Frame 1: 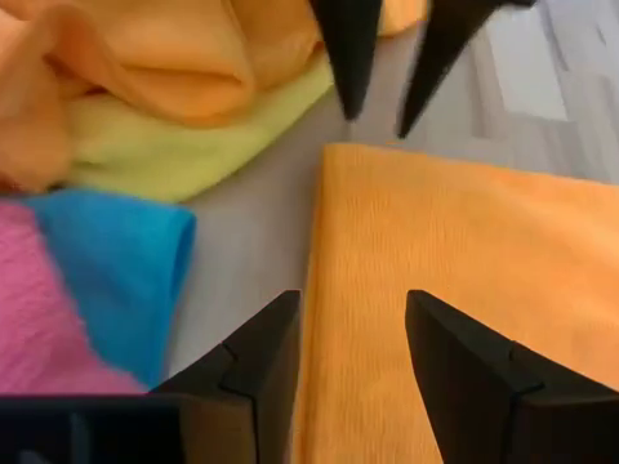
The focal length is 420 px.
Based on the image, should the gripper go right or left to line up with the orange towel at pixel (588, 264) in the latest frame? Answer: Right
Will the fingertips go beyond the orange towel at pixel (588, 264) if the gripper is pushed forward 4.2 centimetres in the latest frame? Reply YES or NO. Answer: NO
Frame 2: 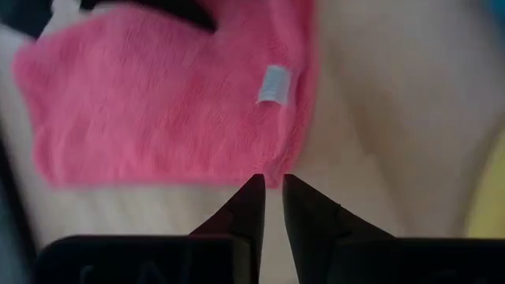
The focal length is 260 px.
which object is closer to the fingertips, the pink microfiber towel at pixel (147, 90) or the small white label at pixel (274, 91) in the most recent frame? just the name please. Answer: The small white label
